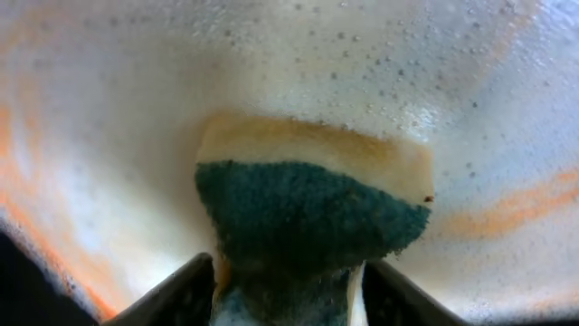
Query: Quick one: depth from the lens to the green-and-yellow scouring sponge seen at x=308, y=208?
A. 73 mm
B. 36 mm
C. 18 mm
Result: A. 73 mm
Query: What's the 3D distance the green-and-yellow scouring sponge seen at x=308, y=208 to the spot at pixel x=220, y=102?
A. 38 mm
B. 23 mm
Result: A. 38 mm
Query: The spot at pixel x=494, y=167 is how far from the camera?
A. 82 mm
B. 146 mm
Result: A. 82 mm
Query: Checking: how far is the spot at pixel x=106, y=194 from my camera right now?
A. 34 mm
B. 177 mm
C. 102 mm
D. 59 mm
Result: C. 102 mm
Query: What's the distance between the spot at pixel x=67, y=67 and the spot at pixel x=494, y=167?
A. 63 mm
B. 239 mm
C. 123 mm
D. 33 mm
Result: C. 123 mm
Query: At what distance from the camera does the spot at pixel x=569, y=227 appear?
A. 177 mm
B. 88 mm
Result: B. 88 mm
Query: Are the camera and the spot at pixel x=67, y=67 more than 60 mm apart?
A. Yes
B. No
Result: A. Yes
